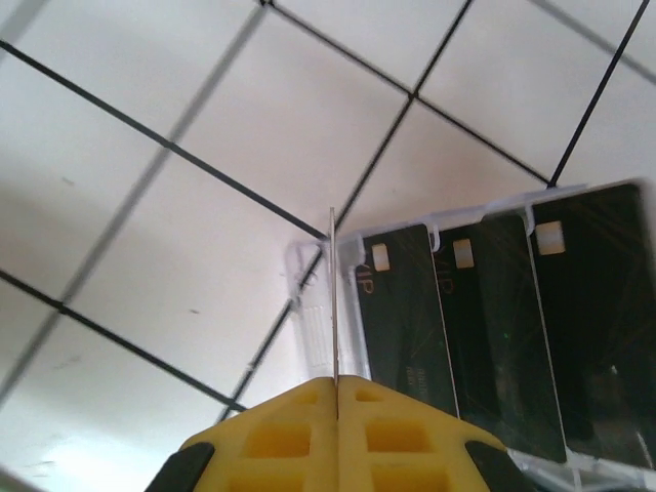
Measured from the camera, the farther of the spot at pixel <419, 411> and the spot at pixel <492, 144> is the spot at pixel <492, 144>.
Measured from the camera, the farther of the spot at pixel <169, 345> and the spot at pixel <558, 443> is the spot at pixel <169, 345>.
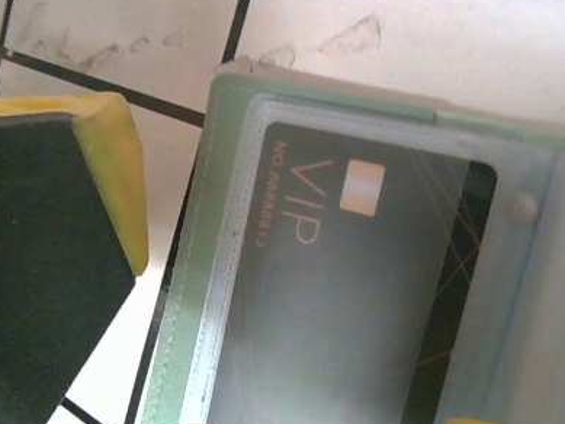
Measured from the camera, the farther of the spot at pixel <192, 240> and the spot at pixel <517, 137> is the spot at pixel <192, 240>.
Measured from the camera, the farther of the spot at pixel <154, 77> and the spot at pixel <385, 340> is the spot at pixel <154, 77>.
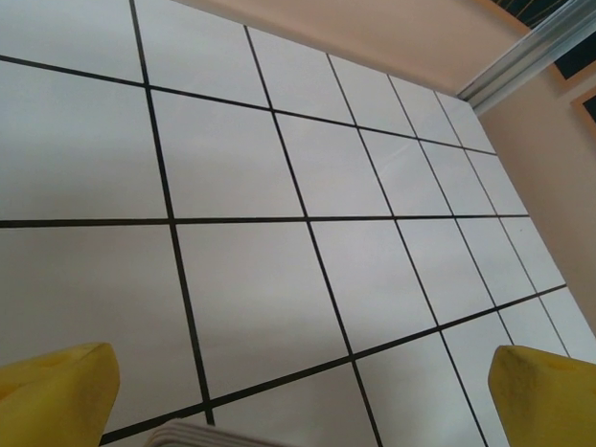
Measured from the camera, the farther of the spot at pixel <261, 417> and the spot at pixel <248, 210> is the spot at pixel <248, 210>.
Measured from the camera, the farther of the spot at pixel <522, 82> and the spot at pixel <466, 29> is the spot at pixel <522, 82>.
